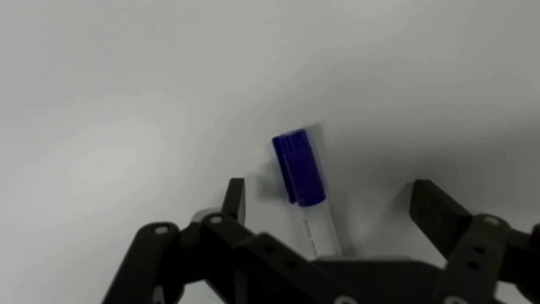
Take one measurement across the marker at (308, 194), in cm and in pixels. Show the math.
Real size: about 2.0 cm
Edge pixels: (289, 201), (324, 190)
Apparent size = sqrt((324 - 289)^2 + (201 - 190)^2) = 37 px
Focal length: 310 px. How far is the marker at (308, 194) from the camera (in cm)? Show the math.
Depth = focal length * real size / apparent size = 310 * 2.0 / 37 = 16.8 cm
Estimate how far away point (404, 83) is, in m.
0.149
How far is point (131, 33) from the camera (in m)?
0.165
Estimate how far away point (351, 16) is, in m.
0.146
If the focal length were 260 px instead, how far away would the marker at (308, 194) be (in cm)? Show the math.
Depth = focal length * real size / apparent size = 260 * 2.0 / 37 = 14.1 cm
